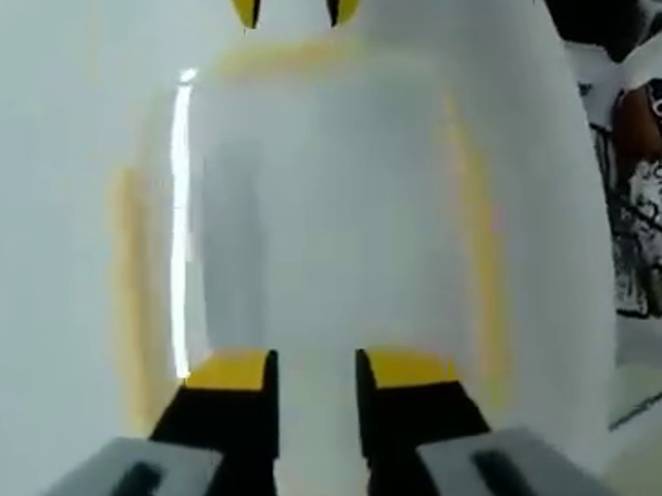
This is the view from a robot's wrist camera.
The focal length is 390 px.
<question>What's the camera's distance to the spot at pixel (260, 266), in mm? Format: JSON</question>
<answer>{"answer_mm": 212}</answer>
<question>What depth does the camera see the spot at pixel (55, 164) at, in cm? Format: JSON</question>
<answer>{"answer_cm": 21.0}</answer>
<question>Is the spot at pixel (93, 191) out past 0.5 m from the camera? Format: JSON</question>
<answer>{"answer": false}</answer>
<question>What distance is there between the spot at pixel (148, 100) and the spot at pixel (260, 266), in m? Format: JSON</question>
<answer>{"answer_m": 0.130}</answer>
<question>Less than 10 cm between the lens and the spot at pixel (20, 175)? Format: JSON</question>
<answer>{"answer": false}</answer>
